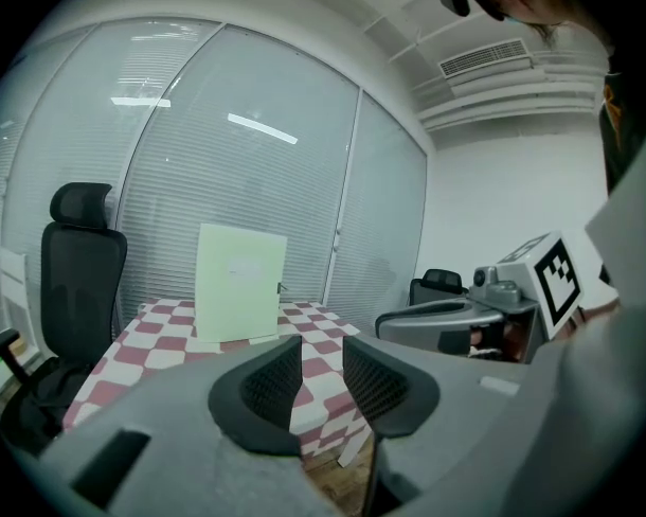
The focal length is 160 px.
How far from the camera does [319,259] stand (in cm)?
91.9

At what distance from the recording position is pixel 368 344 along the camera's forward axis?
9.2cm

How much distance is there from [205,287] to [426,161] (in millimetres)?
2261

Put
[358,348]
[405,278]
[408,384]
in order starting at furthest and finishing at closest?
[405,278] → [358,348] → [408,384]

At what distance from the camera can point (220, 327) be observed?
0.376 metres

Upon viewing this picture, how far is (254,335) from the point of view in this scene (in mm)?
440

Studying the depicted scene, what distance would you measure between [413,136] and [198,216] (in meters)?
2.007

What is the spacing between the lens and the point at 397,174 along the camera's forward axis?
122.2cm

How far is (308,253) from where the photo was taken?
2.881ft

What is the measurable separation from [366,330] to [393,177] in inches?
51.32

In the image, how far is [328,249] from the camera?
3.098 ft

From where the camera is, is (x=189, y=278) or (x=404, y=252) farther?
(x=404, y=252)

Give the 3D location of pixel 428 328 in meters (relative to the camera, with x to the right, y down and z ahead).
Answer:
(0.075, 0.050, 0.096)

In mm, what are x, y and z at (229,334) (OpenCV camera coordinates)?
(-267, 216, 391)

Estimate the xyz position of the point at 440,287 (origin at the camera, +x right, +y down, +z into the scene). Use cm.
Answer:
(100.4, 24.8, 118.0)

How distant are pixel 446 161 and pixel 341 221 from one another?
1739mm

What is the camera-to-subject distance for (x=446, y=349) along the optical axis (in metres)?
0.089

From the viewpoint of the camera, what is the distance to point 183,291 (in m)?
0.568

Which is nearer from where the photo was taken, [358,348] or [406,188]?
[358,348]

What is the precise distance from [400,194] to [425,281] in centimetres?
79.4

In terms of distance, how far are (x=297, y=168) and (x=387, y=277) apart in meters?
1.058

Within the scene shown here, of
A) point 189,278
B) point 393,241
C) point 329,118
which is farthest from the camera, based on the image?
point 393,241
